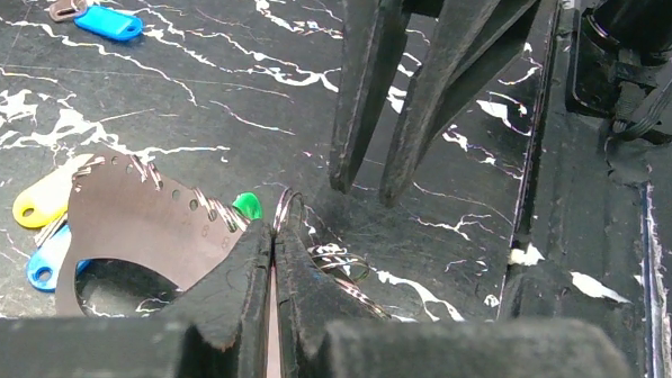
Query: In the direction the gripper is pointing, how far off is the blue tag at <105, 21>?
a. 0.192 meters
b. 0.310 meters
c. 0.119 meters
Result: a.
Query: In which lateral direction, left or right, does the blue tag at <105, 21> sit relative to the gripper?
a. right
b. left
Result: b.
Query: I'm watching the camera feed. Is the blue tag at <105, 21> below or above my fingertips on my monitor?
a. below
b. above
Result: b.
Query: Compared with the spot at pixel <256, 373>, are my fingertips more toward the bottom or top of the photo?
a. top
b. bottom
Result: a.
